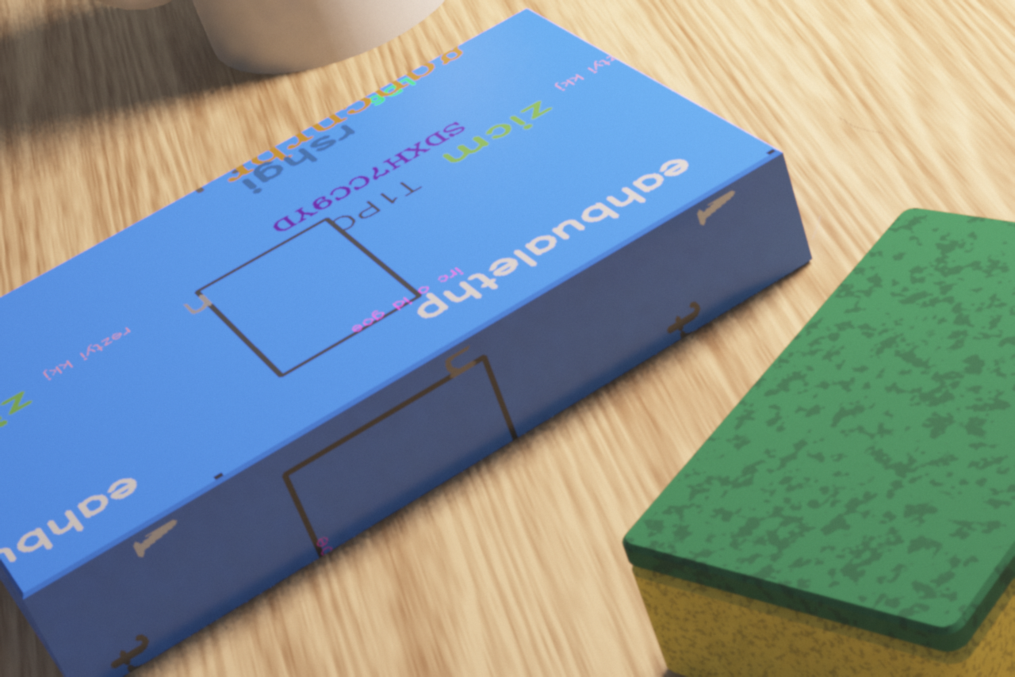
From this vantage point, how far off is point <590, 152>?
569 mm
From this vantage point, how far off is point <760, 667>?
441 mm
From this vantage point, how far off is point <550, 14>?
706 mm
From this vantage point, how far off is point <926, 252>?
490 mm
From this vantage point, how far off is point <549, 272>?
532 mm
